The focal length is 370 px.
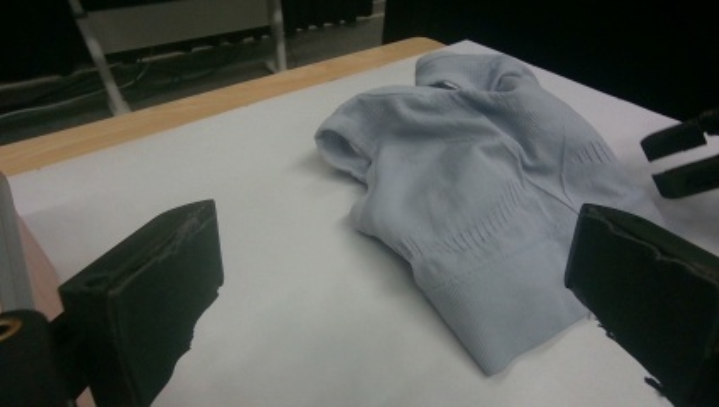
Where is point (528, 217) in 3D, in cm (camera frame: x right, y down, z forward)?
(12.3, 1.0, 26.8)

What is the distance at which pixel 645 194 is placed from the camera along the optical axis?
0.322 meters

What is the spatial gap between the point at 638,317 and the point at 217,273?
0.089 metres

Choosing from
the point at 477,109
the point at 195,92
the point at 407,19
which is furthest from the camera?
the point at 195,92

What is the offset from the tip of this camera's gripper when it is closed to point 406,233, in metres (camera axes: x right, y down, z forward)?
(0.023, 0.013, 0.143)

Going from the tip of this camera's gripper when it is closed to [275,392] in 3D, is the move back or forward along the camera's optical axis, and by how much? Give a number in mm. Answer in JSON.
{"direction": "forward", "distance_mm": 85}

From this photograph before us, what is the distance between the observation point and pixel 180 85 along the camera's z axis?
174.0cm

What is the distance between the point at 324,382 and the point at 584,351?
159 millimetres

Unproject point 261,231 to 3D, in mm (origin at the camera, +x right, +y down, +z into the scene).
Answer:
(-75, 21, 282)

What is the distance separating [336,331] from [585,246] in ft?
0.564

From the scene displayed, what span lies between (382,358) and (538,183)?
0.182m

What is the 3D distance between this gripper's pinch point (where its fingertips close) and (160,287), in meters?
0.066

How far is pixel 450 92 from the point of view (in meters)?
0.300

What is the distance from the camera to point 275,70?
73.41 inches

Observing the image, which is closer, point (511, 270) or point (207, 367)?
point (207, 367)

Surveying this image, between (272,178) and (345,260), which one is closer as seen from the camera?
(345,260)

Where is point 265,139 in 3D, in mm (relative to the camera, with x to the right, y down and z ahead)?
(-95, -65, 371)

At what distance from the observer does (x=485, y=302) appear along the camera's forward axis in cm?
23.0

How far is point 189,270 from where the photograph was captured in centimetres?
7.6

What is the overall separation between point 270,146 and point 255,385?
0.749 ft

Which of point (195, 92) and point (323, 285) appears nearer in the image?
point (323, 285)

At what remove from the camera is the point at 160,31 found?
4.909 ft

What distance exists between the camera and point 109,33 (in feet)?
4.564

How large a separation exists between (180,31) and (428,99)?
1623 mm

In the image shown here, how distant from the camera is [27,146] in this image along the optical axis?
0.374 m

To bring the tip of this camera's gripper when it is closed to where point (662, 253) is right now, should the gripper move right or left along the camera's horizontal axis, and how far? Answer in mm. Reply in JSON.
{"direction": "right", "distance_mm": 45}

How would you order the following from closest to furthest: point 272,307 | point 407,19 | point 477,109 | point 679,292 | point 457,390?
point 679,292 → point 457,390 → point 272,307 → point 477,109 → point 407,19
